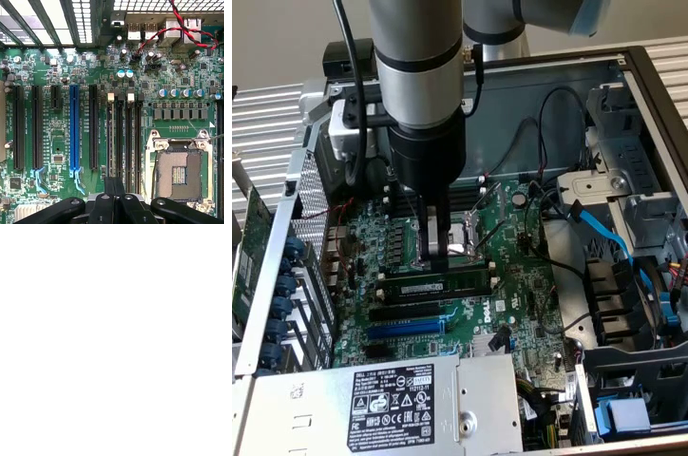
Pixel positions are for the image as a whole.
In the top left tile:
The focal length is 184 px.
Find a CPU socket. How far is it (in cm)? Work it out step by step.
Pixel: (179, 173)
Edges: (145, 170), (213, 170)
Size in the image = 213 - 145 = 68 px
Real size ≈ 7.8 cm
Distance = focal length × real size / size in the image = 184 × 7.8 / 68 = 21.1 cm
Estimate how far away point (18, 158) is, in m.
0.196
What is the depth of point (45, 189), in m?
0.204
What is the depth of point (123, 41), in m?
0.204
